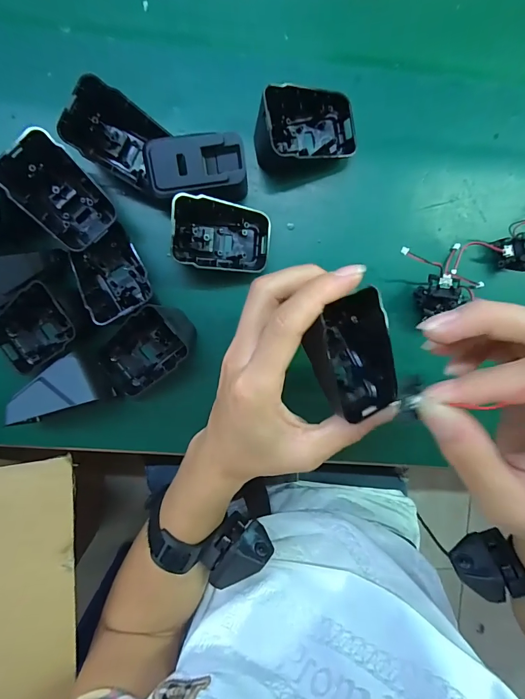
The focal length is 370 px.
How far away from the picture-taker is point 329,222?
28.1 centimetres

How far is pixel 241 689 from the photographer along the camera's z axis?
24.6 centimetres

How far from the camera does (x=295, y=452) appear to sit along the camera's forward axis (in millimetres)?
211

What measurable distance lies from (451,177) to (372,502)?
0.330m

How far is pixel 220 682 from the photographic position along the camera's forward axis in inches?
9.88

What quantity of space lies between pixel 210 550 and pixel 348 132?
12.91 inches

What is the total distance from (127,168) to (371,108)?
0.188 m

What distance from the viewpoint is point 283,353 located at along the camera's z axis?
0.609 ft

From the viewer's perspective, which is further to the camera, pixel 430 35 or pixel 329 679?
pixel 430 35

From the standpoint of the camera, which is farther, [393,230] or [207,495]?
[393,230]

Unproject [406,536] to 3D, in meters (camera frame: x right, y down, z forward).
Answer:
(0.165, 0.213, 0.422)

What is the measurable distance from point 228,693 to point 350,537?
160 millimetres

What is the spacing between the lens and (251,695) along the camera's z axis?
0.243 m

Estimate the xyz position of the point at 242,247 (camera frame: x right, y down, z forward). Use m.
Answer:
(-0.015, -0.076, 0.275)

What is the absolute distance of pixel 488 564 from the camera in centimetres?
26.4

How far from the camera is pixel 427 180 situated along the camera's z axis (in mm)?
286

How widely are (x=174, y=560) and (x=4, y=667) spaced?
226 millimetres

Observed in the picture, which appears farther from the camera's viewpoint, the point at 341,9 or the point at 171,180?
the point at 341,9

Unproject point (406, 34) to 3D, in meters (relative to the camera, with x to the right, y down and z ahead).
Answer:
(0.109, -0.239, 0.281)

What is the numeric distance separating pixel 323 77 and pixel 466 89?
0.353 ft

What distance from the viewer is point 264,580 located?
328mm
